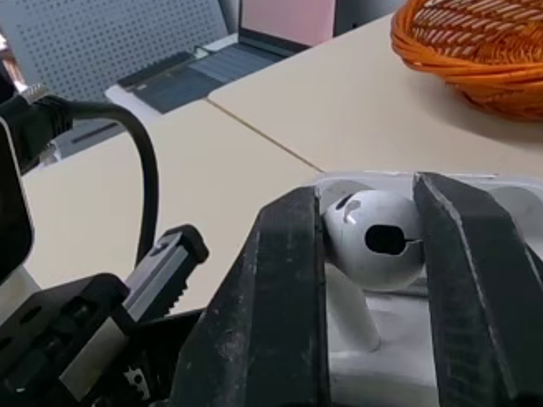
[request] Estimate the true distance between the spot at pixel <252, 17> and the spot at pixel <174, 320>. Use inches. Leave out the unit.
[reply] 44.8
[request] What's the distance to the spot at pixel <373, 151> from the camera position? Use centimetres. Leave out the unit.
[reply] 52.6
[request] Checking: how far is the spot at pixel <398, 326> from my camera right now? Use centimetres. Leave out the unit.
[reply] 11.0
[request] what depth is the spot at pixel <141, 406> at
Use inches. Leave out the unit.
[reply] 6.4
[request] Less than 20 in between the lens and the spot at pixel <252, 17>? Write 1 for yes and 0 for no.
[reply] 0
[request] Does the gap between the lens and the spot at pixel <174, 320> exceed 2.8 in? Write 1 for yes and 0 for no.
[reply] 1
